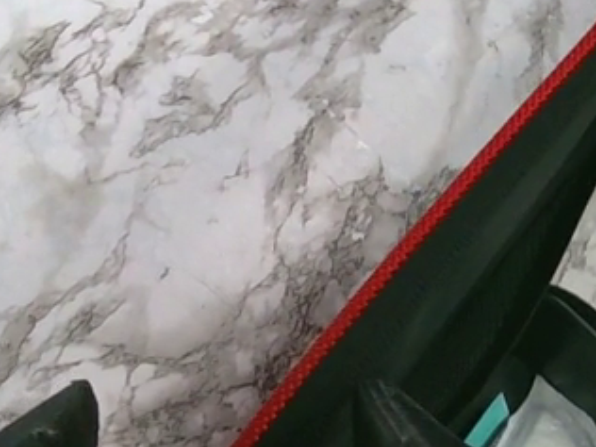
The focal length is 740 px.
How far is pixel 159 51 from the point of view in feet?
1.626

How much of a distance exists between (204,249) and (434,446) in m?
0.363

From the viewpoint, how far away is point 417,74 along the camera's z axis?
0.536m

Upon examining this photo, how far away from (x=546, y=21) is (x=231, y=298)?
32.3 centimetres

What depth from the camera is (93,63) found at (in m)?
0.482

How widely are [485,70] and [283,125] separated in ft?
0.521

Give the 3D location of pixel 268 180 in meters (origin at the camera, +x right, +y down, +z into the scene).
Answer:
(-0.019, -0.027, 0.484)

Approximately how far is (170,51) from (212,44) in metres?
0.029

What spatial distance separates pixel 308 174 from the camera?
1.613 feet

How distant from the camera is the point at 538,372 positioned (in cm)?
46.3

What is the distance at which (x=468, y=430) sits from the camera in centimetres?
42.6

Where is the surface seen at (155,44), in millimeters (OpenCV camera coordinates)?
(-94, -117, 496)

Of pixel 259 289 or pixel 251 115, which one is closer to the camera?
pixel 259 289

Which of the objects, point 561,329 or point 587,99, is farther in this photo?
point 561,329

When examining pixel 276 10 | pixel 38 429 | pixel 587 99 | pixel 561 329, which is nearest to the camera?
pixel 38 429

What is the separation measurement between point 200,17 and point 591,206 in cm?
30.0

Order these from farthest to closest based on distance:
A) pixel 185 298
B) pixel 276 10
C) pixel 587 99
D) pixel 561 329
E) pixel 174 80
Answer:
pixel 276 10 > pixel 174 80 > pixel 185 298 > pixel 561 329 > pixel 587 99

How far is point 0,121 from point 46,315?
0.126 m

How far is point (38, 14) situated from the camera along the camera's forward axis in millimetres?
485

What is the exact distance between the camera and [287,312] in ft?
1.502

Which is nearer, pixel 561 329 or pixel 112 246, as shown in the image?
pixel 561 329

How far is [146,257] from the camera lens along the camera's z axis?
1.471ft

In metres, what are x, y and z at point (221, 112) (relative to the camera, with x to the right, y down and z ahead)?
(-0.050, -0.072, 0.491)
